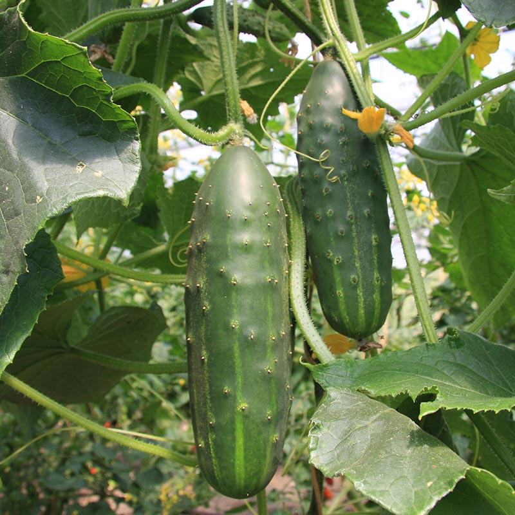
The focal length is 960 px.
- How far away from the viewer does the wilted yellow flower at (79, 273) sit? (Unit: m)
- 0.681 metres
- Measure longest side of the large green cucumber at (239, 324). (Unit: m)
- 0.168 metres
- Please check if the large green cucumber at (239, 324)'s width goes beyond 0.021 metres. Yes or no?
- yes
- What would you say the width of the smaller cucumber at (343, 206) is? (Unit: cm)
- 4.5 centimetres
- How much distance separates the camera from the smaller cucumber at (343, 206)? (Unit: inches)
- 20.0 inches
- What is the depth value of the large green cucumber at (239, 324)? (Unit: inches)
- 18.0 inches
